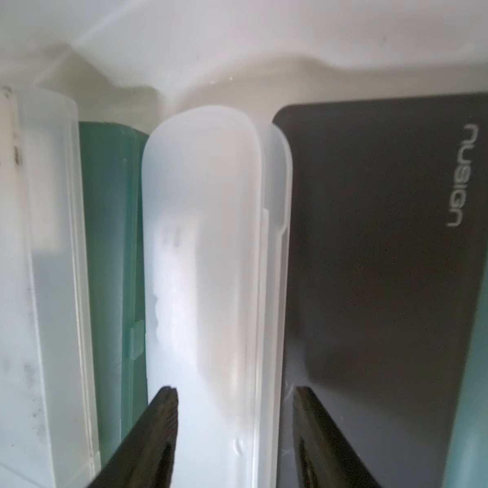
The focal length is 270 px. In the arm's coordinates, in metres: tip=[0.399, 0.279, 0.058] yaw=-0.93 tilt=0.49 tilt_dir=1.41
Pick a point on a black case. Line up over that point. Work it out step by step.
Black case: at (381, 253)
Going straight down, the gripper lands at: (247, 370)
Error right in the picture ~ 0.046 m
Error up in the picture ~ 0.048 m
Picture right, in the arm's axes = (cos(yaw), sin(yaw)) = (cos(-0.93), sin(-0.93)) = (0.598, -0.802)
Picture up, in the arm's axes = (-sin(yaw), cos(yaw)) = (0.802, 0.598)
Move = error right * picture right + error up * picture up = 0.046 * (0.598, -0.802) + 0.048 * (0.802, 0.598) = (0.066, -0.008) m
Target = tip + move = (0.399, 0.279) + (0.066, -0.008) = (0.465, 0.271) m
Length of the move = sqrt(0.066**2 + (-0.008)**2) = 0.066 m
Lined up already (within 0.02 m)? 0.066 >= 0.02, so no
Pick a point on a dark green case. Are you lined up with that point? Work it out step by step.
Dark green case: at (110, 232)
Going straight down, the gripper lands at: (247, 370)
Error right in the picture ~ -0.073 m
Error up in the picture ~ 0.051 m
Picture right, in the arm's axes = (cos(yaw), sin(yaw)) = (cos(-0.93), sin(-0.93)) = (0.598, -0.802)
Picture up, in the arm's axes = (-sin(yaw), cos(yaw)) = (0.802, 0.598)
Move = error right * picture right + error up * picture up = -0.073 * (0.598, -0.802) + 0.051 * (0.802, 0.598) = (-0.003, 0.089) m
Target = tip + move = (0.399, 0.279) + (-0.003, 0.089) = (0.396, 0.368) m
Length of the move = sqrt((-0.003)**2 + 0.089**2) = 0.089 m
Lined up (within 0.02 m)? 0.089 >= 0.02, so no
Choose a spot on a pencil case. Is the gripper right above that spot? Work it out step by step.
Pencil case: at (203, 253)
Going straight down, the gripper lands at: (247, 370)
Error right in the picture ~ -0.019 m
Error up in the picture ~ 0.044 m
Picture right, in the arm's axes = (cos(yaw), sin(yaw)) = (cos(-0.93), sin(-0.93)) = (0.598, -0.802)
Picture up, in the arm's axes = (-sin(yaw), cos(yaw)) = (0.802, 0.598)
Move = error right * picture right + error up * picture up = -0.019 * (0.598, -0.802) + 0.044 * (0.802, 0.598) = (0.024, 0.042) m
Target = tip + move = (0.399, 0.279) + (0.024, 0.042) = (0.423, 0.321) m
Length of the move = sqrt(0.024**2 + 0.042**2) = 0.048 m
Lined up (within 0.02 m)? 0.048 >= 0.02, so no
